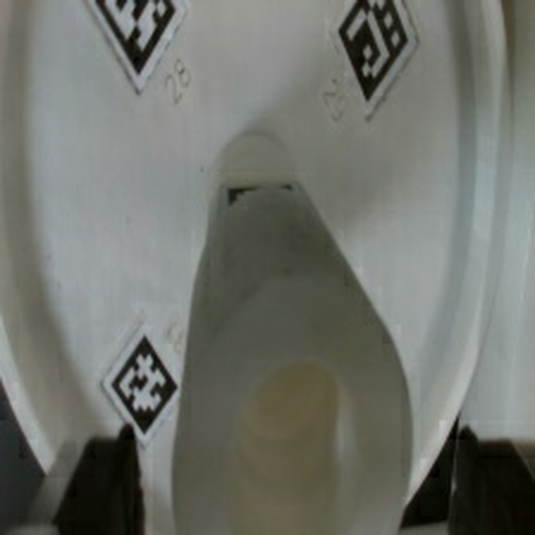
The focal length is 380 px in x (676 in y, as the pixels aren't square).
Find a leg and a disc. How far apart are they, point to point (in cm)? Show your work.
Leg: at (299, 359), depth ≈ 6.4 cm
Disc: at (84, 216), depth ≈ 15.1 cm
Gap across the image ≈ 8.2 cm
Depth gap = 15.1 − 6.4 = 8.7 cm
Straight-line distance = √(gap across the image² + depth gap²) = √(8.2² + 8.7²) = 12.0 cm
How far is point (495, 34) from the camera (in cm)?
14.2
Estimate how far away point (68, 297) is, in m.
0.16
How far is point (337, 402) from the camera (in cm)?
7.8
